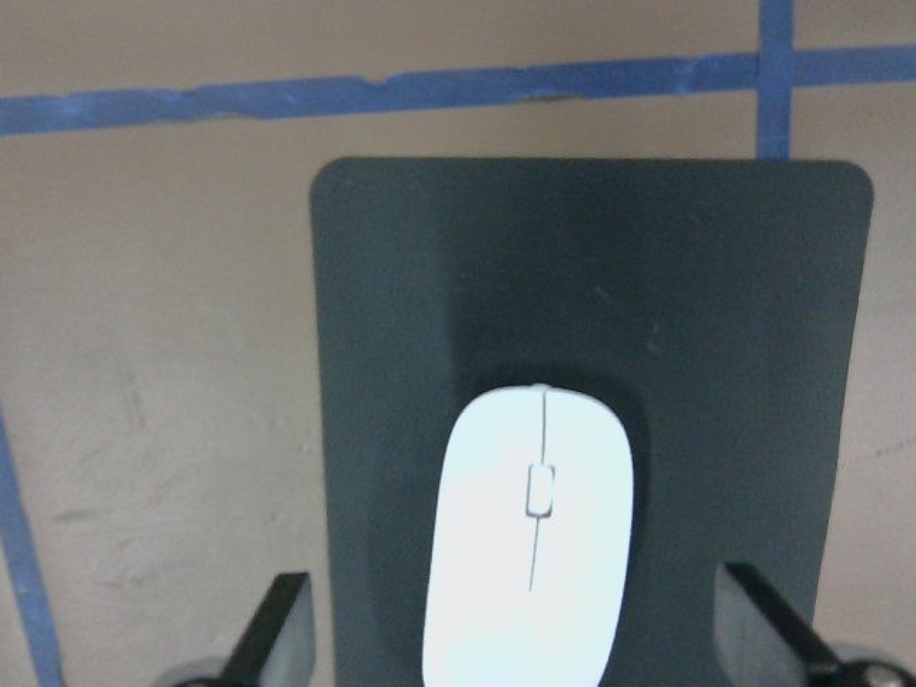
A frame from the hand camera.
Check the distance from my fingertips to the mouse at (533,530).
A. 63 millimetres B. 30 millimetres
B
